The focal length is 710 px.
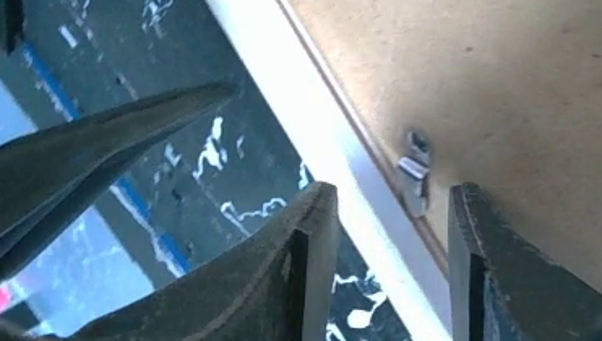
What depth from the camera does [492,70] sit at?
0.124 m

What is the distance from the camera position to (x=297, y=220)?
0.119 meters

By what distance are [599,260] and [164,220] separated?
0.239 metres

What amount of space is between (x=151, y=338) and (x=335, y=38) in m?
0.098

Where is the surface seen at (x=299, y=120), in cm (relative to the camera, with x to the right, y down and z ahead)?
(0.0, -1.2, 17.6)

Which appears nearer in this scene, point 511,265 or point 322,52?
point 511,265

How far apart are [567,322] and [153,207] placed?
0.926 ft

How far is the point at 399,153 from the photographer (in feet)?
0.511

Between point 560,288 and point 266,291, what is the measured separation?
0.037 metres

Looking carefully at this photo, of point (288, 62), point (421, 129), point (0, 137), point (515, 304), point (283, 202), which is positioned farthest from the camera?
point (0, 137)

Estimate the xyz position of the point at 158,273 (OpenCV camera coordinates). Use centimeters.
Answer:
(-6.8, 5.0, 36.9)

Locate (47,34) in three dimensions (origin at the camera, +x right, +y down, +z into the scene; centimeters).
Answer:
(-11.4, -6.3, 34.3)

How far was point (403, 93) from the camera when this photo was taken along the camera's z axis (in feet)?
0.478

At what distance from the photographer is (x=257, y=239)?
0.111 meters

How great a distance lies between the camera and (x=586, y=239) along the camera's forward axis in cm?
12.4

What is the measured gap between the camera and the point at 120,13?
0.877 ft

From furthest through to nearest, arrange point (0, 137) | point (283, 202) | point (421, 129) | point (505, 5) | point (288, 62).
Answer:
point (0, 137), point (283, 202), point (288, 62), point (421, 129), point (505, 5)

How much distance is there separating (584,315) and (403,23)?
78 millimetres

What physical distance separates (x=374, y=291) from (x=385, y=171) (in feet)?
0.228

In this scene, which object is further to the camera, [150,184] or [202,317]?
[150,184]

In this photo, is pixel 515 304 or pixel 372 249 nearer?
pixel 515 304

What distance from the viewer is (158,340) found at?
0.232 ft

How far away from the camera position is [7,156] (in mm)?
146
